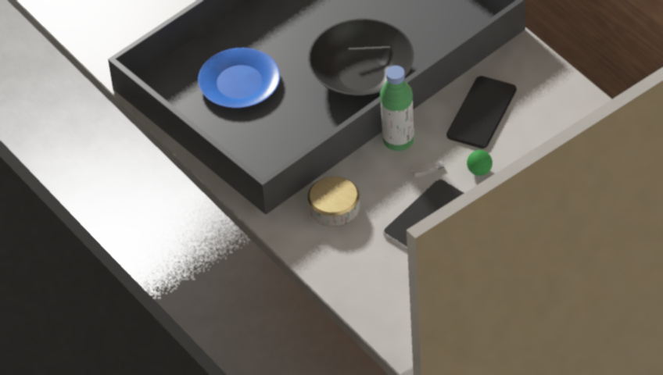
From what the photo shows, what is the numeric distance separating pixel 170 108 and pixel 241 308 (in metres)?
1.017

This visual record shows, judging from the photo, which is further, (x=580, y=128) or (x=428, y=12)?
(x=428, y=12)

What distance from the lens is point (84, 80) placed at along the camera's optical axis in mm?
5797

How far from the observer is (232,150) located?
174.95 inches

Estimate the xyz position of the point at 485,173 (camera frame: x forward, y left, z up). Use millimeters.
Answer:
(4362, -253, 24)

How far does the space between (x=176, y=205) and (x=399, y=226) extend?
1.312 metres

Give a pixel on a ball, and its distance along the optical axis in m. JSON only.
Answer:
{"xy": [479, 162], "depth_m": 4.351}

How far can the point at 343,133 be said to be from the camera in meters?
4.377

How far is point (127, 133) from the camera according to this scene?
568.8 centimetres

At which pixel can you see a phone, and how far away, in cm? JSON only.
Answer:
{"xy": [482, 112], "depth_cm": 446.4}

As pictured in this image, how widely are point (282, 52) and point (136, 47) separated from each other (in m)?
0.257

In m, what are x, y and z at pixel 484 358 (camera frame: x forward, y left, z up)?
(4.114, -0.237, -0.266)

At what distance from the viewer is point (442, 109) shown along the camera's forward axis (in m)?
4.484

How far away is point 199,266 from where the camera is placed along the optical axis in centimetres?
543.5

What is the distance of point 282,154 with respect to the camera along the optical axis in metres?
4.432

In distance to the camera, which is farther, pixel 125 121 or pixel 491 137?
pixel 125 121

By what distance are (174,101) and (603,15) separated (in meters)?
0.765

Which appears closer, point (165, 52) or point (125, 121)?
point (165, 52)

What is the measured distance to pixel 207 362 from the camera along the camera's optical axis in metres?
4.014
